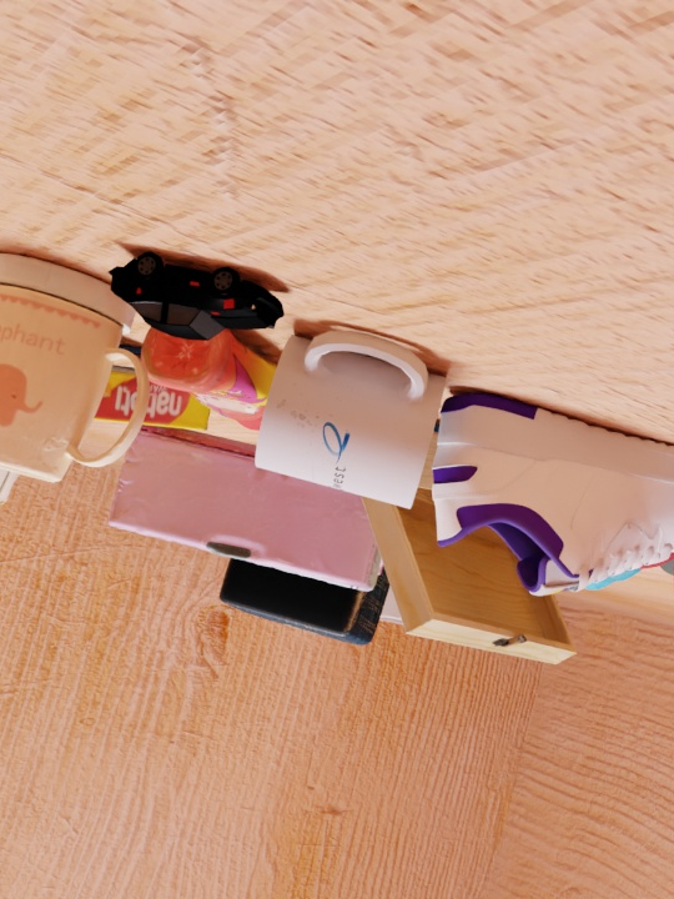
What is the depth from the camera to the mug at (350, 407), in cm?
68.0
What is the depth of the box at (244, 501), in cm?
94.5
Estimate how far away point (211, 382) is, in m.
0.744
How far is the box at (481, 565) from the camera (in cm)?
94.1
